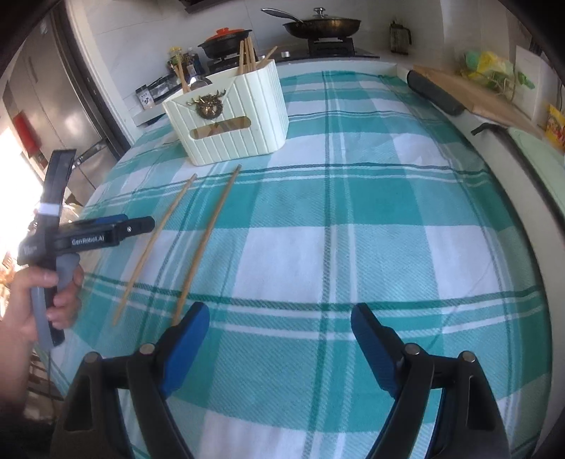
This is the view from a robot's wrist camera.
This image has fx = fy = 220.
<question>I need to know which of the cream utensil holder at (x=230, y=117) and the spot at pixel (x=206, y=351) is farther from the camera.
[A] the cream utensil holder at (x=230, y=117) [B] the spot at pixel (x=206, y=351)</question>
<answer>A</answer>
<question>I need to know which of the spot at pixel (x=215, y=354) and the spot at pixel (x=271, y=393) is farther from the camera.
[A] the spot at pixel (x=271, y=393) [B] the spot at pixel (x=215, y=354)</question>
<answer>B</answer>
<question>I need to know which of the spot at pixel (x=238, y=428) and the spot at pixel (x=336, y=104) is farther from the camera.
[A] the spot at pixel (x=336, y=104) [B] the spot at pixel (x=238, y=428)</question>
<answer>A</answer>
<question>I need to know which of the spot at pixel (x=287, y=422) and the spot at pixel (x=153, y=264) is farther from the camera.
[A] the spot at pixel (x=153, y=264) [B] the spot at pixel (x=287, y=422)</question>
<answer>A</answer>
